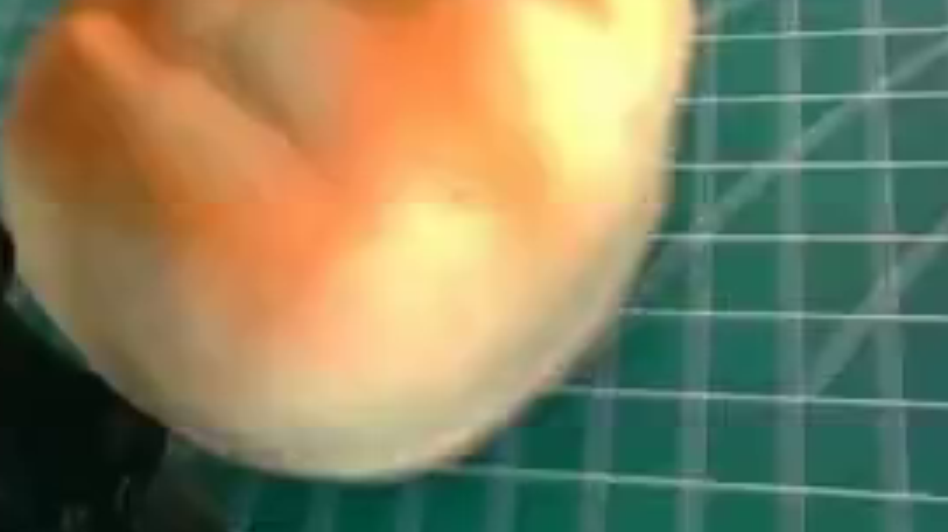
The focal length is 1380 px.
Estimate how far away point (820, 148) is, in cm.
15.7
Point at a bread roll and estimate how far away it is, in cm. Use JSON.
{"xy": [334, 145], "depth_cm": 12.3}
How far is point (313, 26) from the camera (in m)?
0.13
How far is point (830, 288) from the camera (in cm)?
14.6
